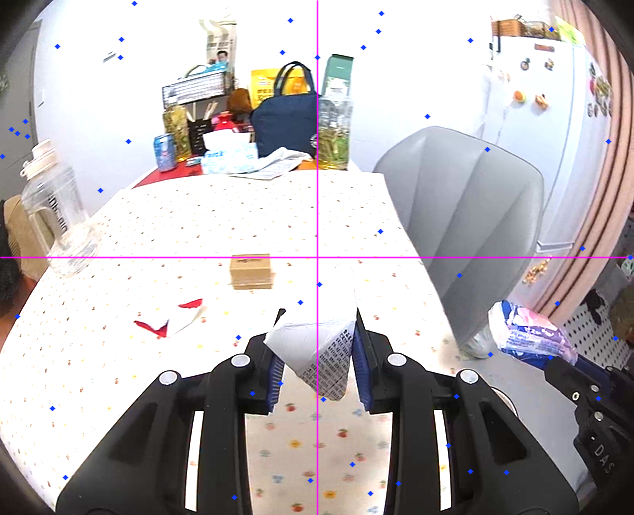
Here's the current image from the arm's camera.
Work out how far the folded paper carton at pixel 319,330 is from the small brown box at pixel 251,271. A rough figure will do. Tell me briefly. About 17cm, straight-line.
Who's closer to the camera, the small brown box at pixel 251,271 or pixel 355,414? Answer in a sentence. It's pixel 355,414.
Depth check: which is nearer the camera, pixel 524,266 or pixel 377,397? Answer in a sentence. Pixel 377,397 is the nearer one.
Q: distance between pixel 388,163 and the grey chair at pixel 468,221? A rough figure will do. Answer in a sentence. I'd say 26cm.
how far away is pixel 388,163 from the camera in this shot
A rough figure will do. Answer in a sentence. It's about 61cm away.
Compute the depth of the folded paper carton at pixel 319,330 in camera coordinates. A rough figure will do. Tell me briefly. 9cm or so.
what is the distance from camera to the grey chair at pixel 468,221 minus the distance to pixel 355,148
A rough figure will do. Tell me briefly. About -46cm.
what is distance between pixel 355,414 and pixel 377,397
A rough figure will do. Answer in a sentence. That's roughly 13cm.
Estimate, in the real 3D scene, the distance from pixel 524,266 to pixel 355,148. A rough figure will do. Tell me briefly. Best guess: 82cm.
